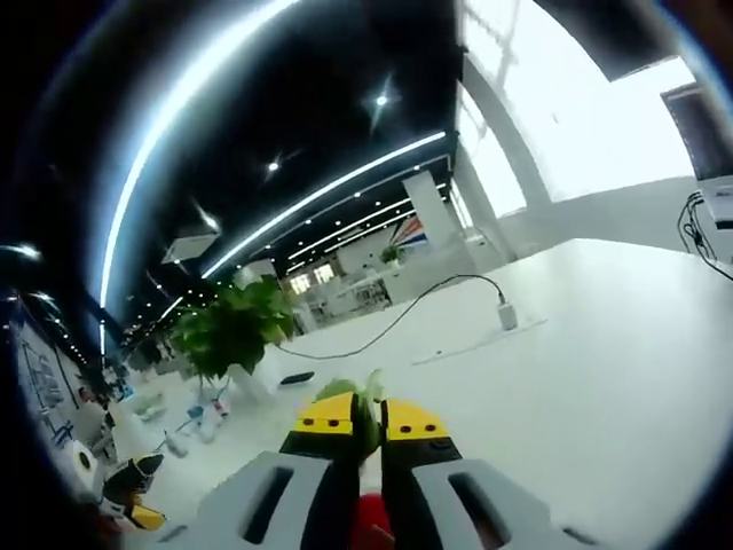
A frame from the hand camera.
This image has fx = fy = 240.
Estimate how far from the lens point 556,228 is. In m, please.

In this image, the depth of point 556,228 is roughly 1.70 meters.

Find the distance between point 313,265 and the camera. In m, please.

The depth of point 313,265 is 5.41 meters.

please estimate depth for point 574,185
In m, please.

The estimated depth of point 574,185 from the camera is 1.16 meters.

How much distance separates the camera from point 407,334 in m?

The scene depth at point 407,334 is 0.69 meters.

Estimate the extra distance from the camera to point 387,119 compared with point 531,330. In m, please.

The additional distance from the camera to point 387,119, beyond point 531,330, is 2.43 meters.

